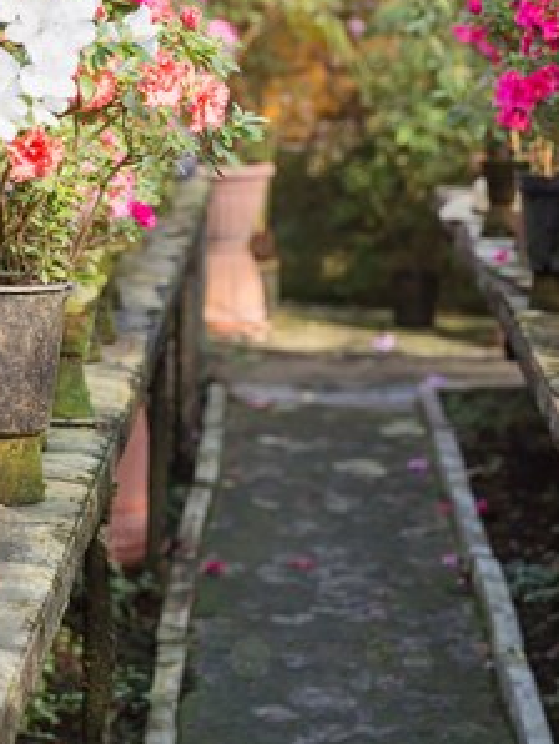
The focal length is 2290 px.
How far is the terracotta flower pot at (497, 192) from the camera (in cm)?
882.8
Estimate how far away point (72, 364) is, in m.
4.67
